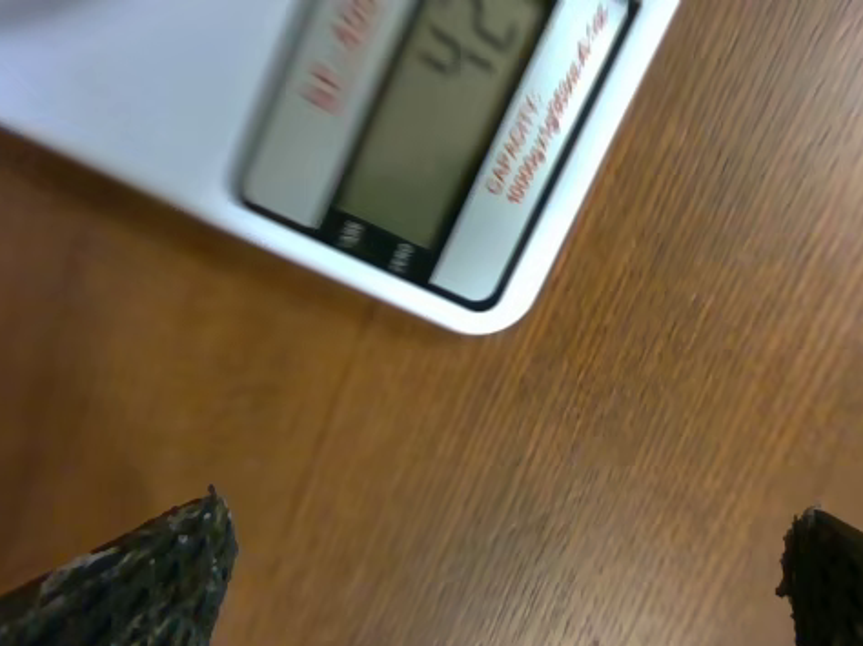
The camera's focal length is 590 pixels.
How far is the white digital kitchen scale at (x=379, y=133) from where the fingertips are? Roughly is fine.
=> About 3 inches straight-line.
